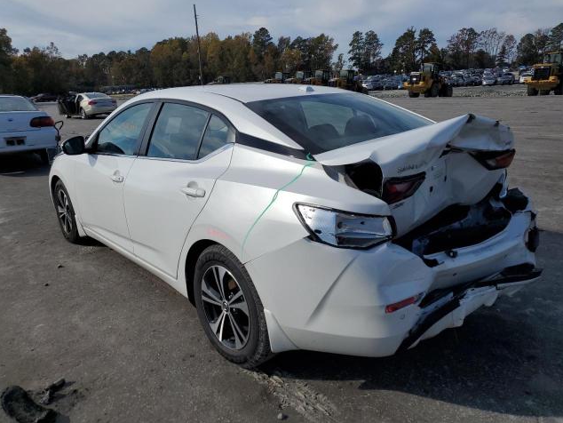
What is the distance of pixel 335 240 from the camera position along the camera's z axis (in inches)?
81.1

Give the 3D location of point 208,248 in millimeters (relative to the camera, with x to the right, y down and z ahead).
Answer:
(-433, 218, 2681)

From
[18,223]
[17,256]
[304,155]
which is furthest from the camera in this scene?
[18,223]

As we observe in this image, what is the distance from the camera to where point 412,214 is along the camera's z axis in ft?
7.84

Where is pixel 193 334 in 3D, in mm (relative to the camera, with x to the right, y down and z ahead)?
(-605, 842, 3106)

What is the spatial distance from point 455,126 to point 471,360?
1.36 metres

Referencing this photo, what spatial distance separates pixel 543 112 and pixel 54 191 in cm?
1851

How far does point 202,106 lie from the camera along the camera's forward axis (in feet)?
10.0

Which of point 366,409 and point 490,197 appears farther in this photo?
point 490,197

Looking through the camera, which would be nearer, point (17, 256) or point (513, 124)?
point (17, 256)

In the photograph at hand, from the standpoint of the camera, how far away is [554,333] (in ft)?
9.38

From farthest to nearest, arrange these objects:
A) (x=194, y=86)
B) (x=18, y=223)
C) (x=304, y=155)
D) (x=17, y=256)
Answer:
1. (x=18, y=223)
2. (x=17, y=256)
3. (x=194, y=86)
4. (x=304, y=155)

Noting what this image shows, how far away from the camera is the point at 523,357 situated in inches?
104

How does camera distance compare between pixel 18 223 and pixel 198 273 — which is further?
pixel 18 223

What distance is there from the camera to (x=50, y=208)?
264 inches

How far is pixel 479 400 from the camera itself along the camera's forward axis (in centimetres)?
232

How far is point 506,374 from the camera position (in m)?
2.51

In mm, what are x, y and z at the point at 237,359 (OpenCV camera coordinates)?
(-256, 861, 2641)

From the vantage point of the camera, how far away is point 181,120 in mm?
3205

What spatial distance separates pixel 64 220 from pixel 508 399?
4.48 m

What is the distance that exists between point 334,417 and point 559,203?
4.68m

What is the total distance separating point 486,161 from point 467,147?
8.6 inches

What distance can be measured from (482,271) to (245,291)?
1.31 meters
